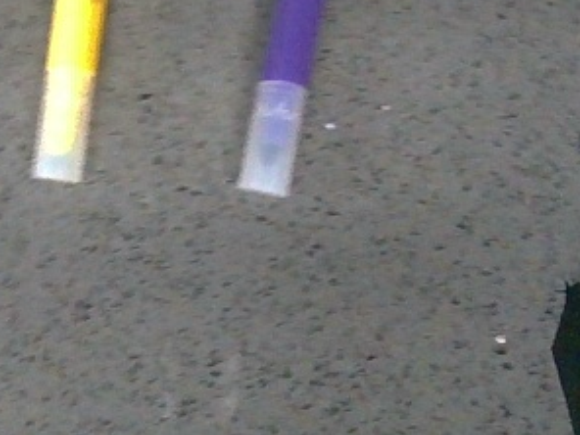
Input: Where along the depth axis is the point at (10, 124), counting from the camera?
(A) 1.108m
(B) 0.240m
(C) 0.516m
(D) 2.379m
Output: B
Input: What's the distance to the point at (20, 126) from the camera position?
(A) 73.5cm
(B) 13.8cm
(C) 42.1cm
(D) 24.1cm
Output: D
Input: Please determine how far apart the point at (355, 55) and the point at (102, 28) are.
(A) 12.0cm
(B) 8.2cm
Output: B
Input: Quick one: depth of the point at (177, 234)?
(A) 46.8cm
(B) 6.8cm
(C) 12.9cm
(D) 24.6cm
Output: D
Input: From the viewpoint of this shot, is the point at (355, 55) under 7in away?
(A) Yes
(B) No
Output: B
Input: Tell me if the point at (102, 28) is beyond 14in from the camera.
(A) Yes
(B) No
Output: B
